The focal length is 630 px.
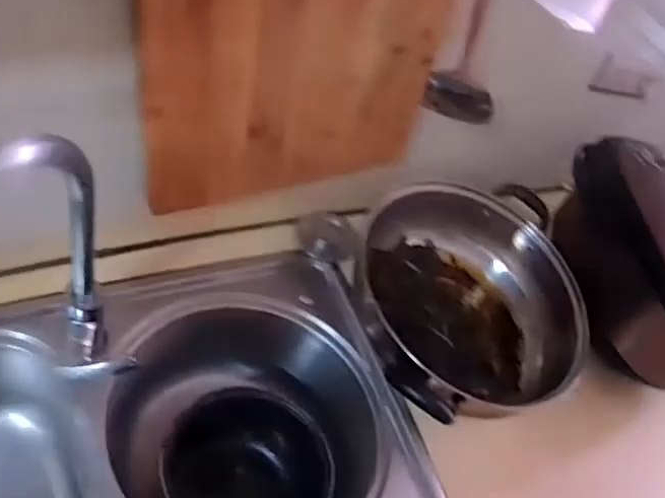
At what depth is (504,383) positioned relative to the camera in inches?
31.58

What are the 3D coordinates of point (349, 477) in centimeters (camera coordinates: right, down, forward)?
(2.7, 27.5, 73.1)

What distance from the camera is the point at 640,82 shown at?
0.98 meters

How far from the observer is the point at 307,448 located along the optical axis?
0.74 m

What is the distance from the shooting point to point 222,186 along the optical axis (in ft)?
2.23

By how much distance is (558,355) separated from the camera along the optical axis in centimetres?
83.2

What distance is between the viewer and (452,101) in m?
0.76

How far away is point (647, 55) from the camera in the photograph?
129.1cm

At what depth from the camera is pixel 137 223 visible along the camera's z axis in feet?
2.18

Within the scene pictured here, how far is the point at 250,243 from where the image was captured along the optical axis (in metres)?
0.83
